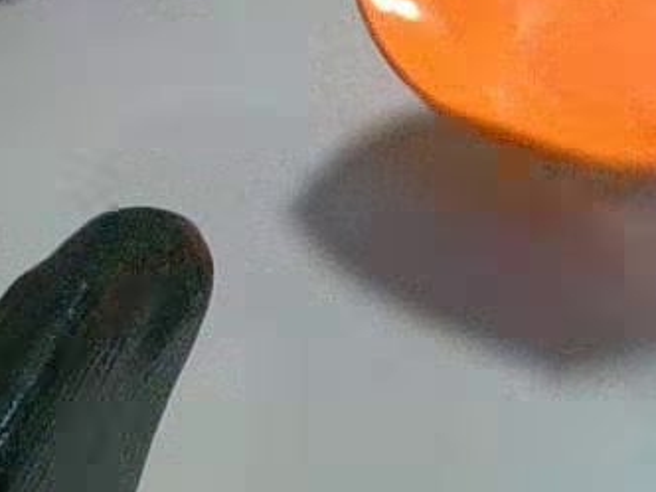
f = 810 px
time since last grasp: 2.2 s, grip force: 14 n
- How far away does point (319, 172) sit from the point where this was shot? A rough figure will do.
- 15 in
- Between point (113, 224) and the orange bowl at (651, 2), how far is it? A rough figure will do.
- 11 in
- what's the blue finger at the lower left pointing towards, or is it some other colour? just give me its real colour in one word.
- black
- does the camera sit more than 5 in from point (550, 386)
Write 1 for yes and 0 for no.
- 1
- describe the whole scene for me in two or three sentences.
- a glossy orange object with a curved edge is partly in view at the top right, casting a soft dark shadow on a plain pale grey surface. a dark, rounded finger, likely the gripper's, reaches in from the lower left. the picture is a bit blurry and nothing else stands out.
- Which sits further from the lens, point (44, 453) or the orange bowl at (651, 2)?
- the orange bowl at (651, 2)
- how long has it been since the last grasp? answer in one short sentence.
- it's been 2.2 s since the last grasp.
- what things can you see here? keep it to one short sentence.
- a shiny orange object and a dark rounded gripper finger over a pale surface.
